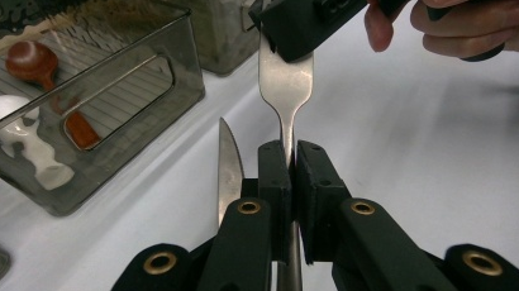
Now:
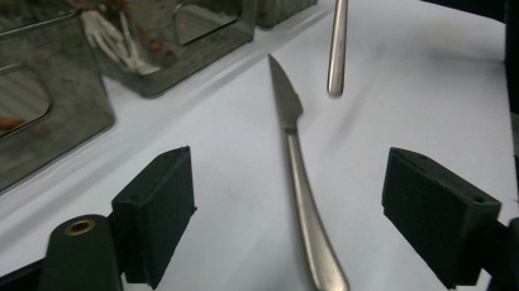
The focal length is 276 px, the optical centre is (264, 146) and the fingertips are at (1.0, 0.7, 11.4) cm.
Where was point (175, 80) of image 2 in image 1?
[96, 183]
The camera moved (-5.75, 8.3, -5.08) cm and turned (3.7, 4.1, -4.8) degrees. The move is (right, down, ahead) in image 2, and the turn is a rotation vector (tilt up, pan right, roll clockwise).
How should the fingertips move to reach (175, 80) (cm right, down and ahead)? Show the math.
In image 1: (96, 183)
Lens distortion: small
Without the rotation = (96, 183) rotated by (-3.7, -4.1, 4.8) degrees = (62, 188)
Disparity in x = 62 - 175 = -113 px
Pixels from centre = 62 - 264 = -202 px
Depth = (focal length * move right - pixels from centre * move ahead) / disparity = (276 * (-5.75) - (-202) * (-5.08)) / (-113) = (-1587 - 1026.16) / (-113) = -2613.16 / (-113) = 23.1 cm
Right of the camera = (x - centre x) * depth / focal length = (175 - 264) * 23.1 / 276 = -7.4 cm
Down from the camera = (y - centre y) * depth / focal length = (80 - 146) * 23.1 / 276 = -5.5 cm
From the fingertips = (right, down, depth) - fingertips = (-7.4, -5.5, 23.1) - (1.0, 0.7, 11.4) = (-8.4, -6.2, 11.7) cm
Between the fingers? no
